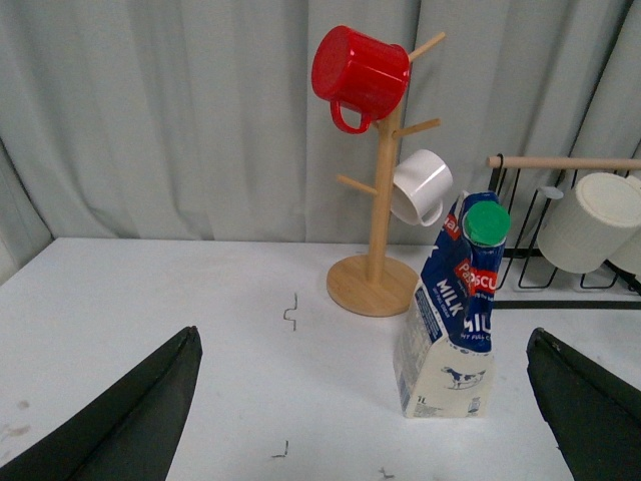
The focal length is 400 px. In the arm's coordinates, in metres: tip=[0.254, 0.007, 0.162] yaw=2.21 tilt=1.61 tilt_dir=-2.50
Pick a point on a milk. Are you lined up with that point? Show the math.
Milk: at (456, 312)
Going straight down, the gripper lands: below the image
Offset right in the image ≈ 0.104 m
Offset up in the image ≈ 0.175 m
Image right, in the arm's axes = (cos(yaw), sin(yaw)) = (cos(2.21), sin(2.21)) = (-0.597, 0.803)
Image up, in the arm's axes = (-sin(yaw), cos(yaw)) = (-0.803, -0.597)
Move = offset right × image right + offset up × image up = 0.104 × (-0.597, 0.803) + 0.175 × (-0.803, -0.597) = (-0.203, -0.021) m
New position = tip + move = (0.254, 0.007) + (-0.203, -0.021) = (0.051, -0.014) m
Distance to move = √((-0.203)² + (-0.021)²) = 0.204 m
Lined up (within 0.02 m)? 0.204 ≥ 0.02, so no
